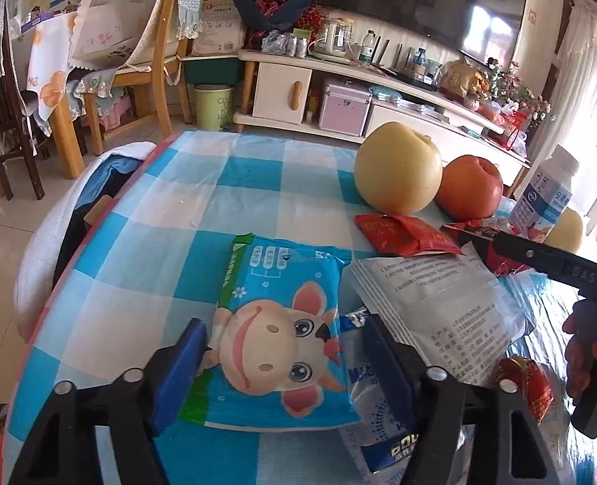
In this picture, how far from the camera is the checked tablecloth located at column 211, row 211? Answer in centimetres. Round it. approx. 19 centimetres
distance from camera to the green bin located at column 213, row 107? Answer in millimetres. approx. 1201 millimetres
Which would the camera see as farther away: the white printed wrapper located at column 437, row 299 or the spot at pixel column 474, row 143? the spot at pixel column 474, row 143
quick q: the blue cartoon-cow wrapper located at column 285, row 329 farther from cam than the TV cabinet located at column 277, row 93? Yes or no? no
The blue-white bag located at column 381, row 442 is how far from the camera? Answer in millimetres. approx. 81 millimetres
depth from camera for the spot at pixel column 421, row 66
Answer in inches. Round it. approx. 45 inches
